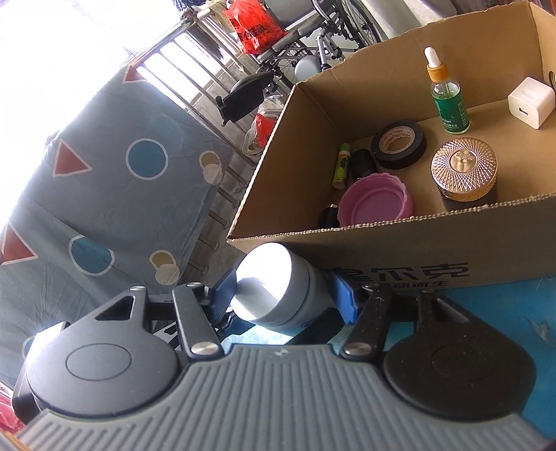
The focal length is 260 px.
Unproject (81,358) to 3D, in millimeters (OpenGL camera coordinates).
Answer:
(-49, -35, -41)

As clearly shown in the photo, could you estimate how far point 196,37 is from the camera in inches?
54.51

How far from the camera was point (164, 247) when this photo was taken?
1.162m

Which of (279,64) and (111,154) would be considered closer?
(111,154)

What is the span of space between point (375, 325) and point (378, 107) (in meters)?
0.279

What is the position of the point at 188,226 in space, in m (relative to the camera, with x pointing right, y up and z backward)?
(-0.476, -0.066, -1.266)

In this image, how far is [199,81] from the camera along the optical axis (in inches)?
56.84

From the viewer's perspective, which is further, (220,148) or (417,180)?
(220,148)

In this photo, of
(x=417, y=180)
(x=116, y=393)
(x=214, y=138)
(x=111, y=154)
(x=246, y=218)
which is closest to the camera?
(x=116, y=393)

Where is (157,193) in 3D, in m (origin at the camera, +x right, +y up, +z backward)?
(-0.607, 0.095, -1.163)

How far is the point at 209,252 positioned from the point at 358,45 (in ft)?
4.499

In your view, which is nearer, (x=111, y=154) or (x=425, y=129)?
(x=425, y=129)

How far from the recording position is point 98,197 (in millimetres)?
958

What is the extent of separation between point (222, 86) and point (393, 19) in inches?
44.17

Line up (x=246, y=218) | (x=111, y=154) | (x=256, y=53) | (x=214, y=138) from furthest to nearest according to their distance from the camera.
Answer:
(x=214, y=138), (x=256, y=53), (x=111, y=154), (x=246, y=218)

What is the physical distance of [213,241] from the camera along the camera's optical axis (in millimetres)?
1398

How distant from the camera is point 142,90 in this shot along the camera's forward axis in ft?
3.657

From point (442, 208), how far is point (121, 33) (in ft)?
6.426

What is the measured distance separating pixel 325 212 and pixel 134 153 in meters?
1.150

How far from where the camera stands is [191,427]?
32 millimetres

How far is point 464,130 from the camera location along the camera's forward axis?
0.714 ft

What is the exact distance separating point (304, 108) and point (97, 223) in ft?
3.551

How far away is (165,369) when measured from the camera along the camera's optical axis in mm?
46
